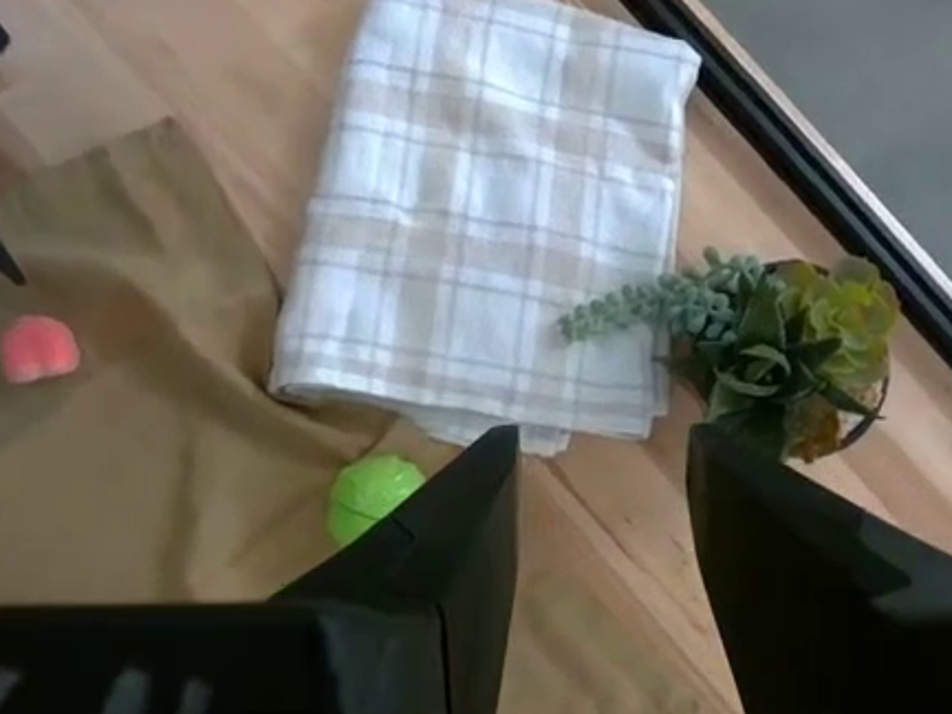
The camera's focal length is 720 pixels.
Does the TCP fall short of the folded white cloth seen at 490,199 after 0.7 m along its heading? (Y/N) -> N
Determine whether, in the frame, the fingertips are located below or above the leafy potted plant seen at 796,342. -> below
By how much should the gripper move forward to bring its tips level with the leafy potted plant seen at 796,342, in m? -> 0.217
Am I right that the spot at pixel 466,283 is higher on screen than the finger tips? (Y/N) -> Y
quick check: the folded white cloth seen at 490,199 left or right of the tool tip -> left
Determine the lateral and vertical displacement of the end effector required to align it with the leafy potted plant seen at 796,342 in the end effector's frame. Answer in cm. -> right: 10.8; down: 6.8
